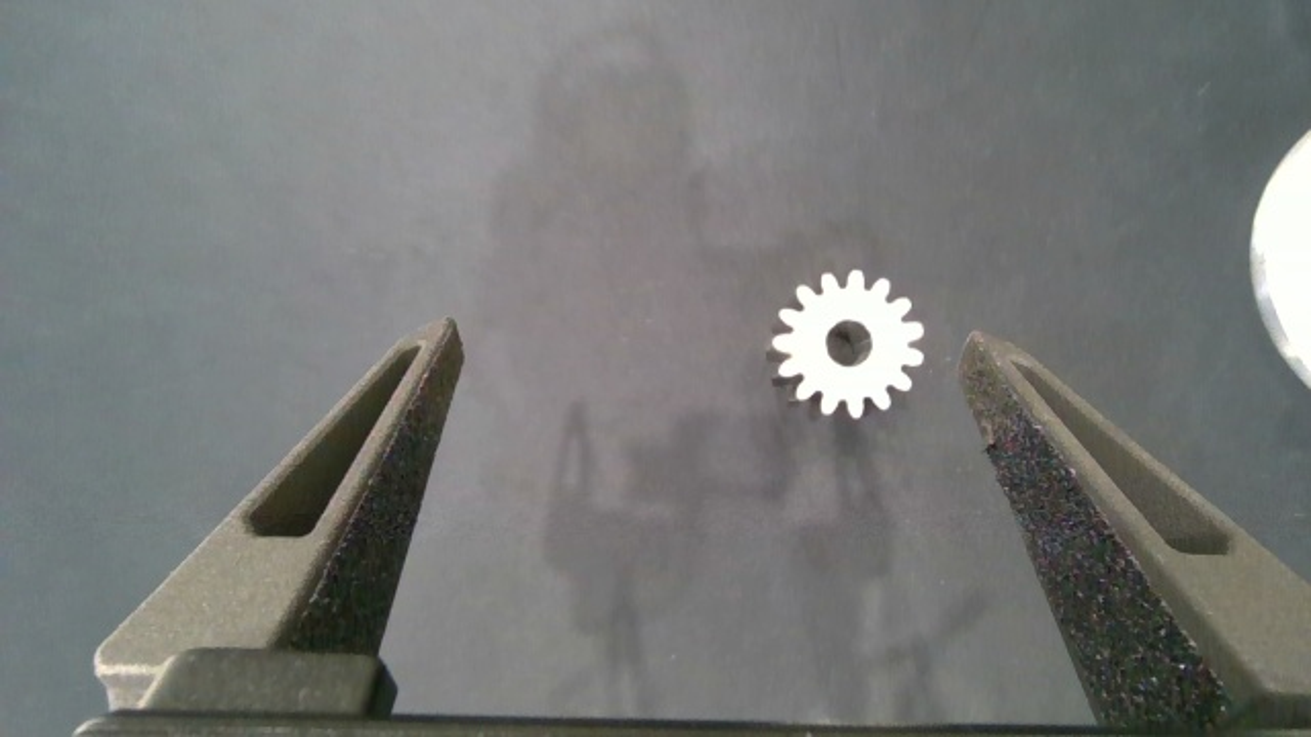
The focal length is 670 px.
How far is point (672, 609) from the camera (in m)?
0.257
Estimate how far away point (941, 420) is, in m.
0.254
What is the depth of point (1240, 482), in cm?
24.5
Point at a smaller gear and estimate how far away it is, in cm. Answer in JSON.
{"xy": [849, 340], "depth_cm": 24.5}
